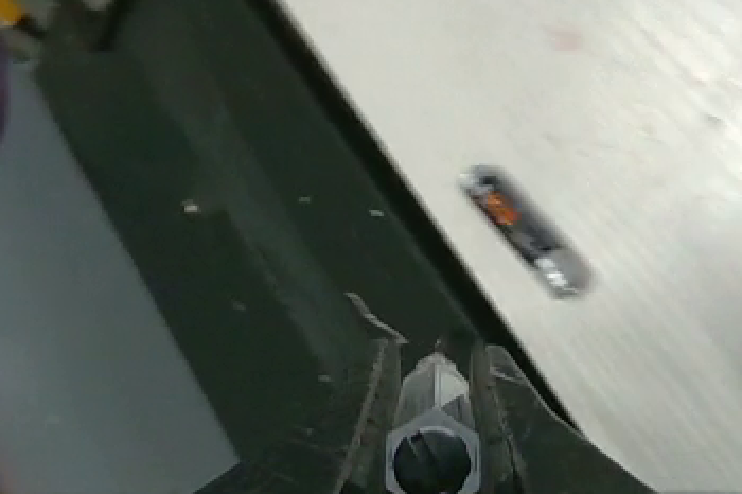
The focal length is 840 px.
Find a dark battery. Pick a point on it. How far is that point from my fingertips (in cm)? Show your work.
Where the fingertips would meet: pixel (432, 360), depth ≈ 14.9 cm
Dark battery: pixel (526, 232), depth ≈ 22.5 cm
Ahead = object depth - fingertip depth = 22.5 - 14.9 = 7.6 cm
Right of the fingertips ≈ 2.4 cm
Down from the fingertips ≈ -2.5 cm
Straight-line distance = √(ahead² + right² + down²) = √(7.6² + 2.4² + (-2.5)²) = 8.4 cm
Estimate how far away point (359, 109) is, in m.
0.262
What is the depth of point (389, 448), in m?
0.108
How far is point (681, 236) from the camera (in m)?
0.196
